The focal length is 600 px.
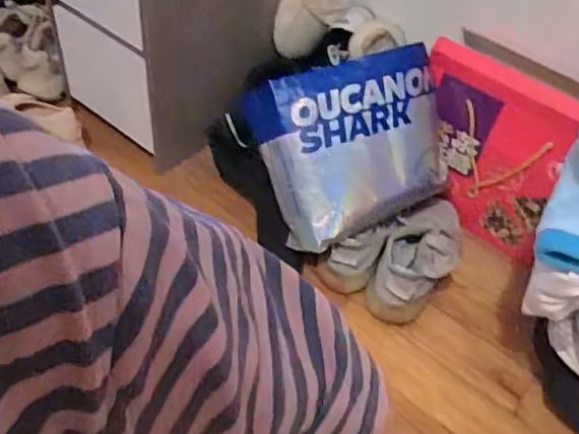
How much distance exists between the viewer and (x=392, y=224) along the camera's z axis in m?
1.044

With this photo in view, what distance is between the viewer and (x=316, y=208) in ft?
3.067

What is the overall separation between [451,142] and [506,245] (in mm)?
215

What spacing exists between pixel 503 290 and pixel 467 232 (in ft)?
0.438

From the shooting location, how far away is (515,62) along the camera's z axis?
38.74 inches

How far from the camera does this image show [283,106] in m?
0.924

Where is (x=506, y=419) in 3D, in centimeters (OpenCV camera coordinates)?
(32.7, 30.6, 90.0)

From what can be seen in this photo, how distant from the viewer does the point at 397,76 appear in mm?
958

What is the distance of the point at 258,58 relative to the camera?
1.273 metres

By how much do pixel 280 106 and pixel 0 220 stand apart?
796 mm

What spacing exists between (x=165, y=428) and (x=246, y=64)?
115.2cm

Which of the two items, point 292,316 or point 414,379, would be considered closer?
point 292,316

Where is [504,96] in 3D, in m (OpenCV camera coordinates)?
(0.348, -0.195, 0.967)

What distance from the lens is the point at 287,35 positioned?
125.0 centimetres

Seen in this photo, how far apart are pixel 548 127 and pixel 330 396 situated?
31.97 inches

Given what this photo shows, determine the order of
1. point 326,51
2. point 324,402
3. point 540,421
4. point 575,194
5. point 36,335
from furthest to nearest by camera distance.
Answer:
point 326,51 > point 540,421 > point 575,194 > point 324,402 > point 36,335

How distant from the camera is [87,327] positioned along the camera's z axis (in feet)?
0.572

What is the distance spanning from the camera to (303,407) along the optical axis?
270 mm

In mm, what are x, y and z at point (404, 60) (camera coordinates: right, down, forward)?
(186, -253, 962)

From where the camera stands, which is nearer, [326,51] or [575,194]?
[575,194]

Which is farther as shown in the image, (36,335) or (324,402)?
(324,402)

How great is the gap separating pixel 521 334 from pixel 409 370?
0.189 m

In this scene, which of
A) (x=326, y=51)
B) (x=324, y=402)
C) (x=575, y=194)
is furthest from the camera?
(x=326, y=51)
